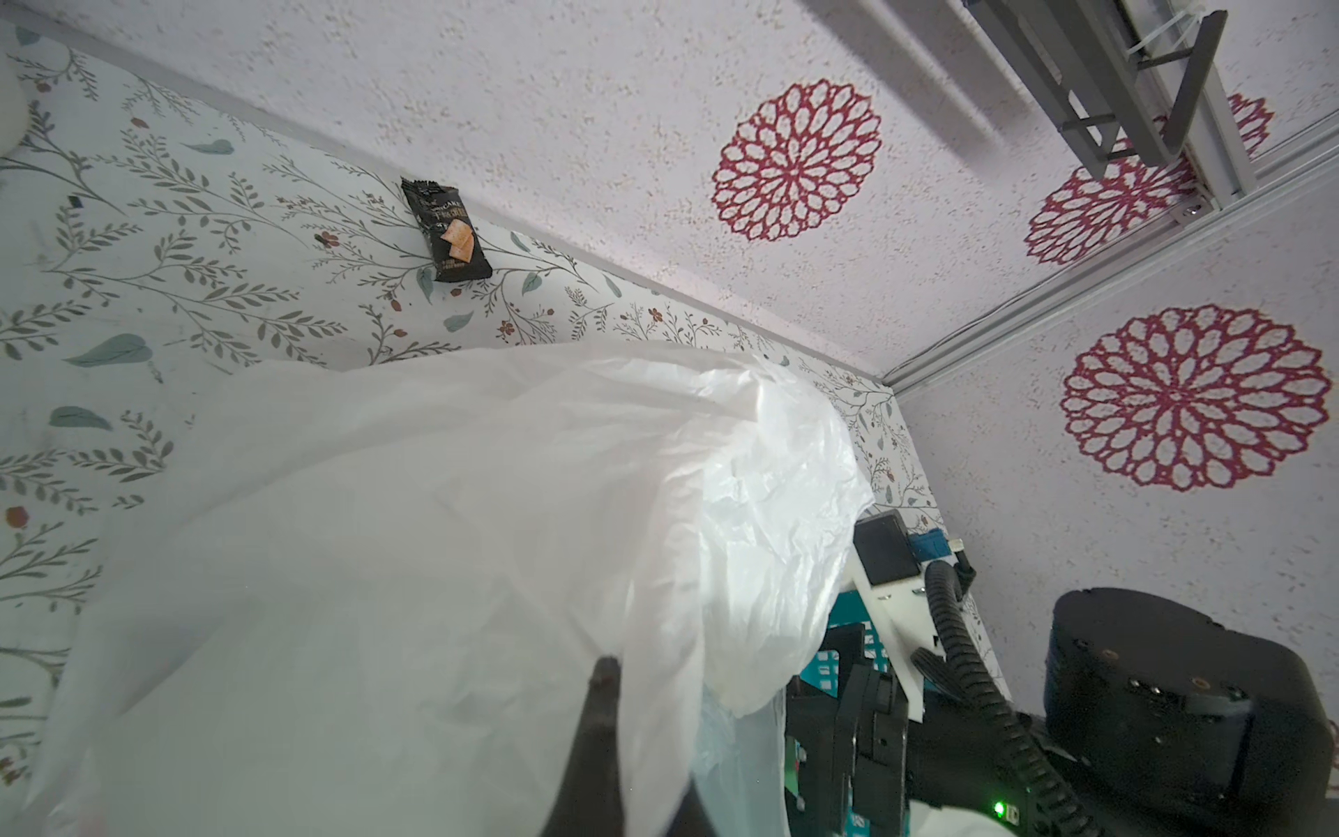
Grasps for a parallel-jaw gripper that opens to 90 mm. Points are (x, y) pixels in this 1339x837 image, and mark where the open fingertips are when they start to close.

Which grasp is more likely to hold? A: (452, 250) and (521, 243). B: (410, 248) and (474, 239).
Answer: B

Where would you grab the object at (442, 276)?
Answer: [[414, 264], [505, 272]]

